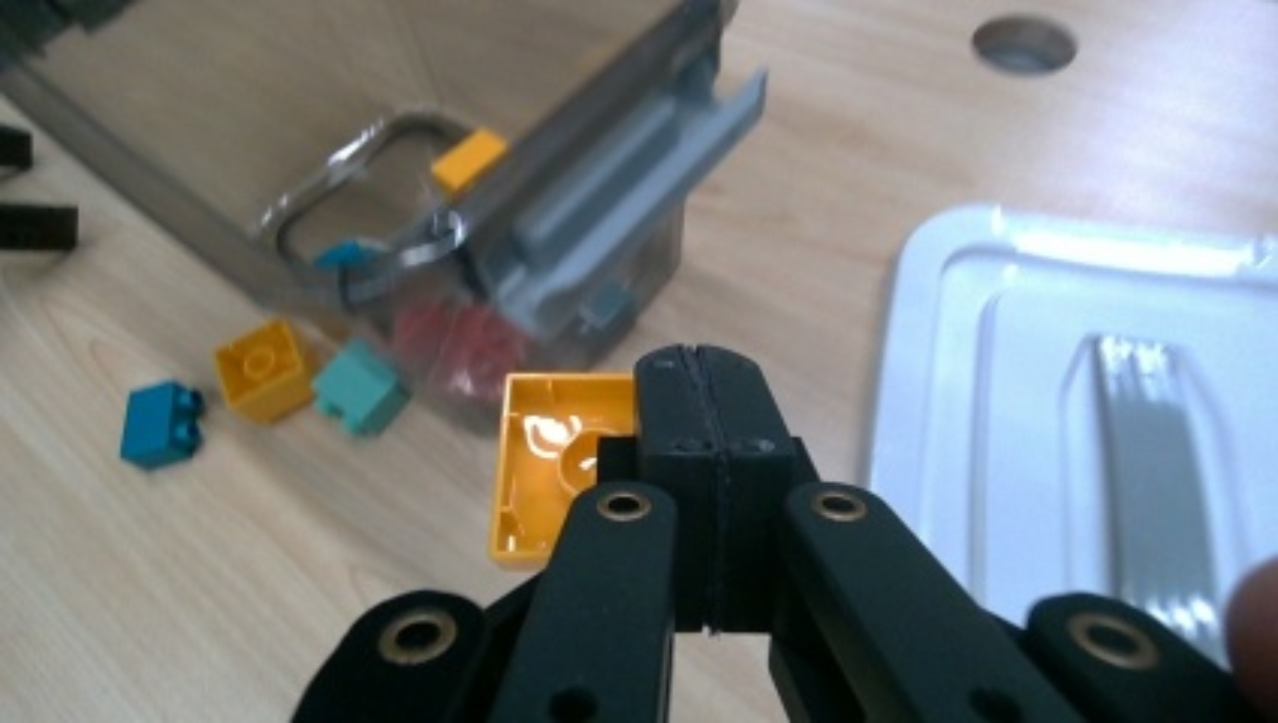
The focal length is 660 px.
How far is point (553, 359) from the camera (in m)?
0.232
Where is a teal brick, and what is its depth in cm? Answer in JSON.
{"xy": [360, 387], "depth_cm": 25.8}
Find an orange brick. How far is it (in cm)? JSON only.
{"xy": [541, 441], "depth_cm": 11.3}
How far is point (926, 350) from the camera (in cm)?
24.4
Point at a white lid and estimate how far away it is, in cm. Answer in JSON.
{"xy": [1086, 375], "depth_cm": 23.5}
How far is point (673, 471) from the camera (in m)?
0.079
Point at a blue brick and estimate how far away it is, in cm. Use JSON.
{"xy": [161, 426], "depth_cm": 26.0}
